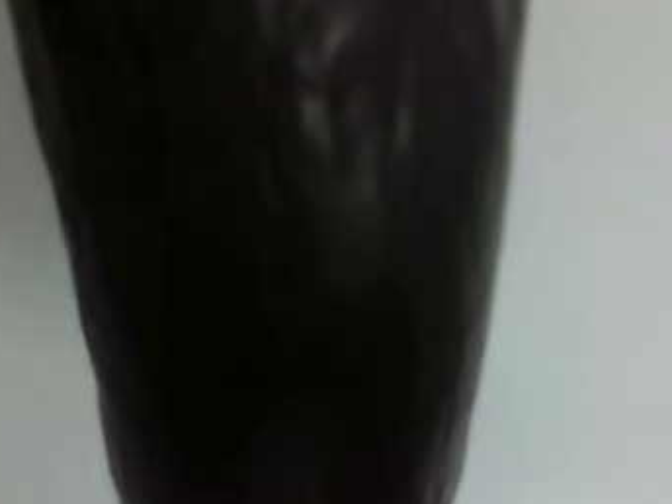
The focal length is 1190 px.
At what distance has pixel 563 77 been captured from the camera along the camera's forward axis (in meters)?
0.286

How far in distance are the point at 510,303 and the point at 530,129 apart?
0.041 m

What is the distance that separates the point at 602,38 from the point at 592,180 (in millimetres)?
33

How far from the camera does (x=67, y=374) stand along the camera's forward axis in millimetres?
281

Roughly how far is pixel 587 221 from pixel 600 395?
0.137ft

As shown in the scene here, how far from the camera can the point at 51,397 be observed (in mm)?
281

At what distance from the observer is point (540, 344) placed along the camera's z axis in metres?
0.285

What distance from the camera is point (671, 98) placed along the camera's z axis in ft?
0.940

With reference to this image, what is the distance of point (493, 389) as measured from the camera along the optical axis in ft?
0.931

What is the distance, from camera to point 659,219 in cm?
28.6

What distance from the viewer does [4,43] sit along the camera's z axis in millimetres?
282

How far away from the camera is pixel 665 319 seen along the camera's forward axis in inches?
11.24

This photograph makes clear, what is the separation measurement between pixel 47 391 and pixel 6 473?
0.071ft

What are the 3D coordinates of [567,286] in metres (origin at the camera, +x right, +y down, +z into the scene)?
(0.055, 0.008, 0.285)

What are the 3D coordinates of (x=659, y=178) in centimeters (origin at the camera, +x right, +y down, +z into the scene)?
(7.7, -1.7, 28.6)

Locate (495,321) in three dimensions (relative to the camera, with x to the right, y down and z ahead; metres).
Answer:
(0.038, 0.016, 0.284)
